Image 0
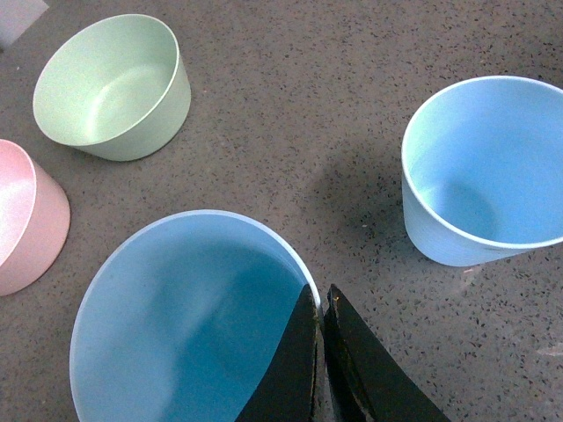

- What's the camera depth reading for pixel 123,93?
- The camera is 11.8 in from pixel 123,93.
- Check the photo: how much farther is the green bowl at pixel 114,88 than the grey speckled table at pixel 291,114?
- Just about 1.7 in.
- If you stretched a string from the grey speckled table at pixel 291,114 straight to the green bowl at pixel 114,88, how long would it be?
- Straight line: 6.4 in.
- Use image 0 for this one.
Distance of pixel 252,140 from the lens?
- Around 10.2 in.
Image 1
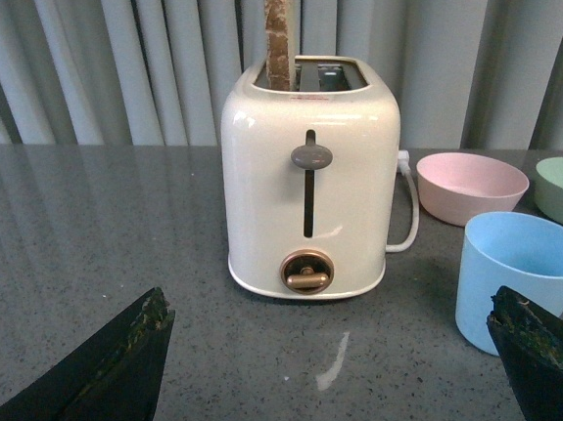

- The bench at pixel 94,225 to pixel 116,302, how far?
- roughly 5.4 in
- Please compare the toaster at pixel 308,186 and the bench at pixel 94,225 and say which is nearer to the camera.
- The toaster, it seems.
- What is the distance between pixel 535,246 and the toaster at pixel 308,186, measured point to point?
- Straight line: 6.8 in.
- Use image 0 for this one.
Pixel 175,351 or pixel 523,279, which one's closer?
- The closer one is pixel 175,351.
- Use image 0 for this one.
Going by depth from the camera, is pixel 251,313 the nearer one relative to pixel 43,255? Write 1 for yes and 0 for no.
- 1
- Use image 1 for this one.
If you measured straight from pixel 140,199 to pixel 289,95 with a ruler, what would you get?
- It's about 11.1 in.
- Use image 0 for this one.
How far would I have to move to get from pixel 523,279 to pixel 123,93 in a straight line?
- The distance is about 12.6 in.
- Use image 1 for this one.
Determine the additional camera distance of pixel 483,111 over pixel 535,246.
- 13.3 in.
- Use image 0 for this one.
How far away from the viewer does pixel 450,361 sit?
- Its depth is about 7.3 in.
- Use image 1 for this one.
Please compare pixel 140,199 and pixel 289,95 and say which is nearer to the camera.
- Pixel 289,95 is closer to the camera.
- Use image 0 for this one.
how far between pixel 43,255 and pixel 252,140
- 6.5 in
